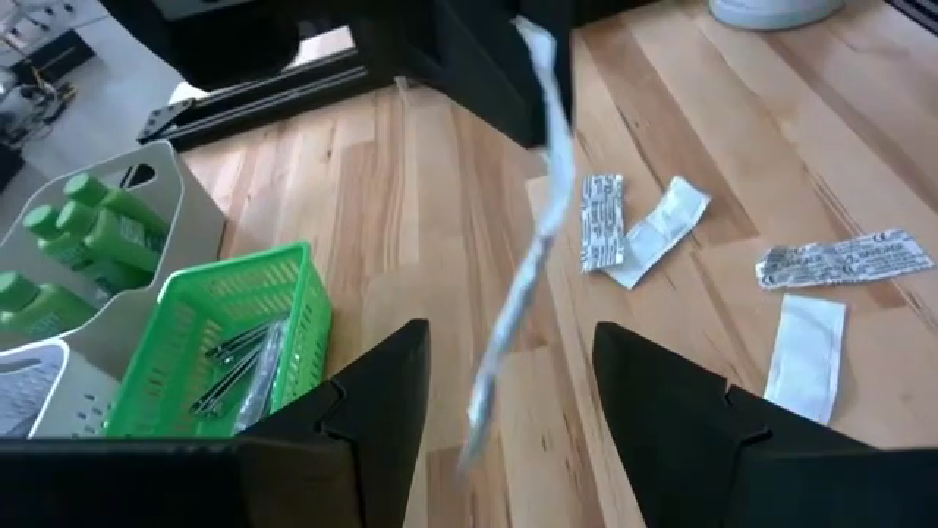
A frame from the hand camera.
After rotating the image a quarter turn to the right, would the thin white packet seen at (669, 222) sit below or above the white printed bandage packet seen at (881, 255)?
above
In the camera's view, should the gripper head right or left to get from the white printed bandage packet seen at (881, 255) to the thin white packet seen at (669, 222)?
left
